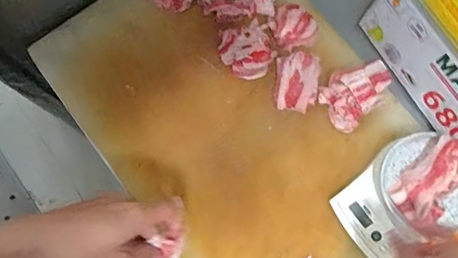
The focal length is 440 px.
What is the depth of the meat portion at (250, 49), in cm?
65.5
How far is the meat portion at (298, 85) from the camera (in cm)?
64.9
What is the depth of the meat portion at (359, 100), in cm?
64.2
